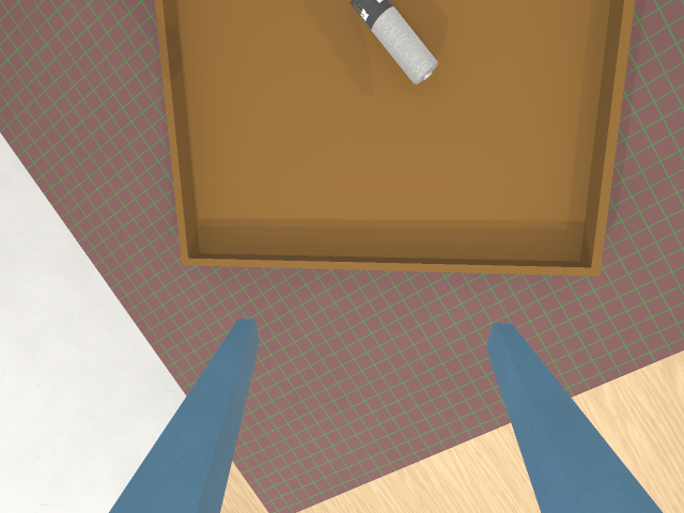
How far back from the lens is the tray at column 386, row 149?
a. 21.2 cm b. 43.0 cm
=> a
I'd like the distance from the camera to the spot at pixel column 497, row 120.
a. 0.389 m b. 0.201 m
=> b
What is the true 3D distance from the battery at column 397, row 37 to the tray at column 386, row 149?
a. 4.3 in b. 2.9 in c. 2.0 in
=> c
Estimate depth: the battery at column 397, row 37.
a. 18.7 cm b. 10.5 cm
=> a
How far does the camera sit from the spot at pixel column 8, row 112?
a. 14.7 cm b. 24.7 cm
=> b
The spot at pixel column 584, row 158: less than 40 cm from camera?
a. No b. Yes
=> b
